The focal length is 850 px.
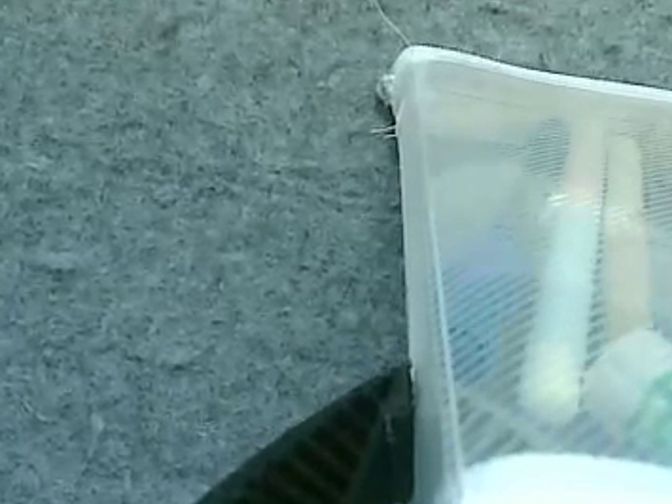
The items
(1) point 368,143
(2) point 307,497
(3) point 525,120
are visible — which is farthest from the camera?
(1) point 368,143

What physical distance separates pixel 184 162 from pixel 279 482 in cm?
18.1

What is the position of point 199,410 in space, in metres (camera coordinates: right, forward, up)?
(-0.043, 0.280, -0.051)

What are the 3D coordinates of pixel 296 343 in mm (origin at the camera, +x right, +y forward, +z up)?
(-13, 278, -30)

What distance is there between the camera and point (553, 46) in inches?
10.64

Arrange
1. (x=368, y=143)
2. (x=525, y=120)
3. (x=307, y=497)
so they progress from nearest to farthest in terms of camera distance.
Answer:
(x=307, y=497)
(x=525, y=120)
(x=368, y=143)

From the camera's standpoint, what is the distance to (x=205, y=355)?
28.0 centimetres

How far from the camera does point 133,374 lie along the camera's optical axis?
0.281 m

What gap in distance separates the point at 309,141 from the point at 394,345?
71 millimetres

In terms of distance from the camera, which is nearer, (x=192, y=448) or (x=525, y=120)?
(x=525, y=120)

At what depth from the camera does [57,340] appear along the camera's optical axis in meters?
0.283

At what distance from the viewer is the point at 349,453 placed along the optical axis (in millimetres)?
121

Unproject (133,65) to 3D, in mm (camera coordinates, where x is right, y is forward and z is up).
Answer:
(-63, 280, 58)

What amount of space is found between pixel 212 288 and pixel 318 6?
9.6cm

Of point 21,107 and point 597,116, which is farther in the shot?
point 21,107

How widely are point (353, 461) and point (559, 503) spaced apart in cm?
3.1

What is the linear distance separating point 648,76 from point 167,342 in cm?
17.6

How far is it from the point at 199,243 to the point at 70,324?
0.156 feet

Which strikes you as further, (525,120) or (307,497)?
(525,120)

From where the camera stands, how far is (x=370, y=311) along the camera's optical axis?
0.275 meters

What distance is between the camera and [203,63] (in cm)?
27.9

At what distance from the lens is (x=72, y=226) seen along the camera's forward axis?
0.926 feet

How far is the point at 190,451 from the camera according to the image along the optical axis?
0.920 feet
